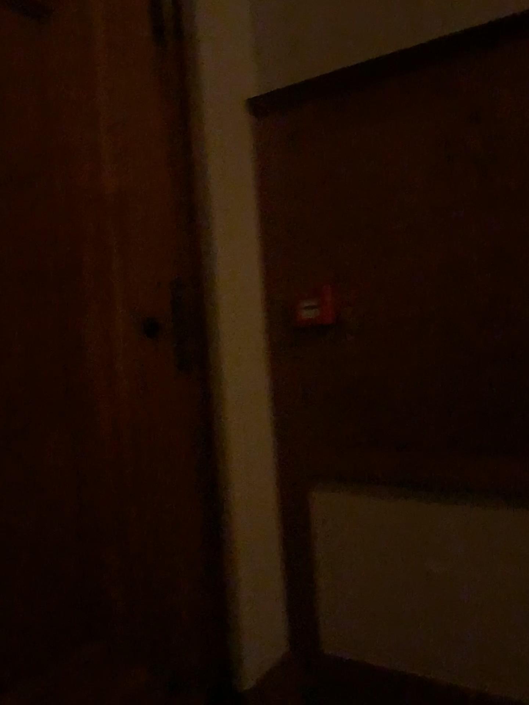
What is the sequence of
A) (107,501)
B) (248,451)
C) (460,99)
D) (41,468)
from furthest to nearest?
(248,451) > (460,99) > (107,501) > (41,468)

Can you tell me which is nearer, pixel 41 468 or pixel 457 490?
pixel 41 468

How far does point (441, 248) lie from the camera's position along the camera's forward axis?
1815 millimetres

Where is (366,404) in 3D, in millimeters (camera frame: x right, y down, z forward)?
(347, 202, 1973)

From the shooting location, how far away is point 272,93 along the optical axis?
211 centimetres

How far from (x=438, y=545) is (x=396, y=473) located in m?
0.26

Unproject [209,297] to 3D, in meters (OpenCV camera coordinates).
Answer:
(-0.18, -0.16, 1.98)

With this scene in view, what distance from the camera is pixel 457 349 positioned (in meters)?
1.81

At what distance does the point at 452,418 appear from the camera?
6.00 ft

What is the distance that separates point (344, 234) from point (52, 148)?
948 mm

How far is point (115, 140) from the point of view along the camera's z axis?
1.73 m

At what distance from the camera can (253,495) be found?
2.15m

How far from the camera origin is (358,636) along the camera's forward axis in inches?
81.6

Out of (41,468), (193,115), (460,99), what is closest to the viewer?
(41,468)

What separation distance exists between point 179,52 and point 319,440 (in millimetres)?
1409

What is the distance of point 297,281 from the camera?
2.08m

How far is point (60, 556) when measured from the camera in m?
1.51

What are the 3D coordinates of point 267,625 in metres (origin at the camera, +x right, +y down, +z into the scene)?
(0.01, 1.04, 2.17)

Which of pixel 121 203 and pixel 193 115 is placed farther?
pixel 193 115

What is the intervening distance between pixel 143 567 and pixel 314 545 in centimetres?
67

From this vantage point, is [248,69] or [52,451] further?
[248,69]

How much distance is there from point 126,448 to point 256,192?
1.03 metres

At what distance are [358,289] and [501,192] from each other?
52 centimetres
